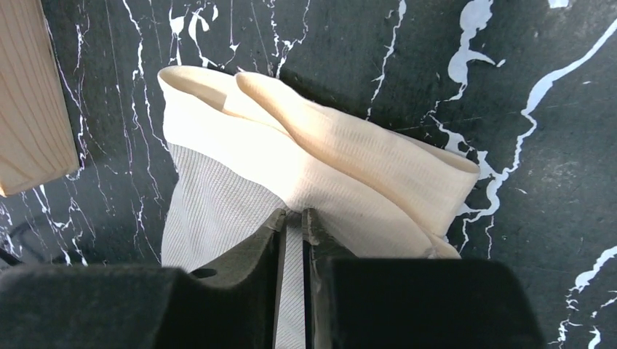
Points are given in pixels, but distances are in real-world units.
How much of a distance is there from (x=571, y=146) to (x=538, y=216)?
2.8cm

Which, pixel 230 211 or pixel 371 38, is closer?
pixel 371 38

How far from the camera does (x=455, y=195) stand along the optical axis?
11.9cm

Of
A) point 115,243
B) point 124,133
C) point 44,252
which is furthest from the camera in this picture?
point 44,252

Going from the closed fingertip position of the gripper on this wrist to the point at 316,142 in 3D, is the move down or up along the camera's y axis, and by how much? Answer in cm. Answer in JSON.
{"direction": "up", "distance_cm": 3.3}

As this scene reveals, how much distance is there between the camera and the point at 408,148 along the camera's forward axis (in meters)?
0.121

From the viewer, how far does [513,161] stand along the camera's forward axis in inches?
4.33

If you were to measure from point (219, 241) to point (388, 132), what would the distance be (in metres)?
0.126

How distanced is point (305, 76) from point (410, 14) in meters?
0.046

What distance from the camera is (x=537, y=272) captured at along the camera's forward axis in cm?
12.2

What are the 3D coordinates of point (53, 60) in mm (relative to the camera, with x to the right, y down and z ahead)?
(-165, -76, 202)

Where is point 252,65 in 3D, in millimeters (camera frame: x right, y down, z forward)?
(-25, -50, 141)

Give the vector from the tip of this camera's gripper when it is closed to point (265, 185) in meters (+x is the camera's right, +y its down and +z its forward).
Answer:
(-0.014, -0.014, 0.006)

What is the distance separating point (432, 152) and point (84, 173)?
0.260 meters

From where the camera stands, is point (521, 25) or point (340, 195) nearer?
point (521, 25)

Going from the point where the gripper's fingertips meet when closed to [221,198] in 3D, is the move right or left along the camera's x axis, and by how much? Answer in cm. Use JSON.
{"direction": "left", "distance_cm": 4.1}

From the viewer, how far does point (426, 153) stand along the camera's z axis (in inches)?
4.64

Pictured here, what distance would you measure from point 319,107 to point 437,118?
4.6cm

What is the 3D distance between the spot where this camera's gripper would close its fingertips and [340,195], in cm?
2.5

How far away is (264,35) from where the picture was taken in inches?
5.19

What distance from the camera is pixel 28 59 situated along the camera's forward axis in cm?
19.0

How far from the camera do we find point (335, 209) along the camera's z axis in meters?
0.147

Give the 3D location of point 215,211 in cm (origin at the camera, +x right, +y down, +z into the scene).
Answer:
(-5.5, 2.0, 18.4)

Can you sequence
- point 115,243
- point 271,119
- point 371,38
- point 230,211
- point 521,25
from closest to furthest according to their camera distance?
point 521,25 → point 371,38 → point 271,119 → point 230,211 → point 115,243

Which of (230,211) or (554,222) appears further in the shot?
(230,211)

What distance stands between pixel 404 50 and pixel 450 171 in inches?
1.84

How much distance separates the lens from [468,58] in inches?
4.08
